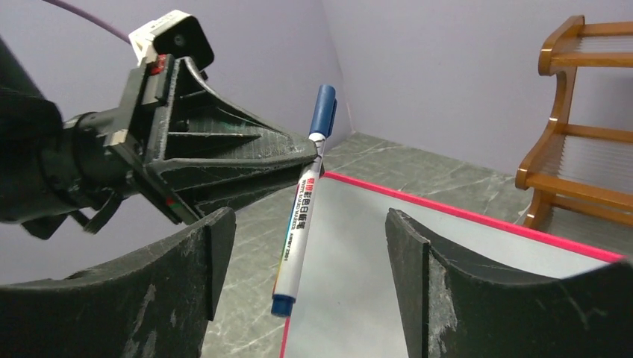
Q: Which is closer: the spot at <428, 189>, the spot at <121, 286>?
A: the spot at <121, 286>
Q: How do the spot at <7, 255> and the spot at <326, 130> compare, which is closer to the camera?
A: the spot at <326, 130>
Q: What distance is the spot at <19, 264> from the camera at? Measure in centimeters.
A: around 57.4 cm
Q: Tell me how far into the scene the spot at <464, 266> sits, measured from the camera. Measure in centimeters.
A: around 7.8 cm
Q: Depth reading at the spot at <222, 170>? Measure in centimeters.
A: around 17.1 cm
